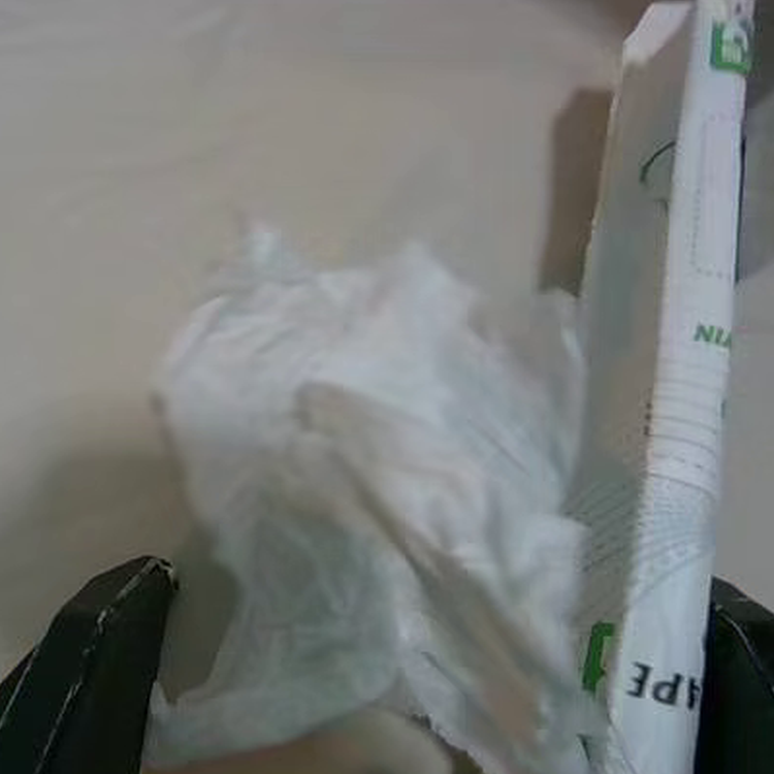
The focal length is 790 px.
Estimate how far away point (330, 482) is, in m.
0.09
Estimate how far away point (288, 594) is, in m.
0.10
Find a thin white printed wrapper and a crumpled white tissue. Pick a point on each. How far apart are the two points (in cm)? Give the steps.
Thin white printed wrapper: at (654, 489), depth ≈ 8.7 cm
Crumpled white tissue: at (363, 548), depth ≈ 8.9 cm
Difference in the image plane ≈ 3.3 cm
Depth difference = 8.9 - 8.7 = 0.2 cm
Total distance = sqrt(difference in the image plane^2 + depth difference^2) = sqrt(3.3^2 + 0.2^2) = 3.3 cm
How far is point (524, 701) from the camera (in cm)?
8.1
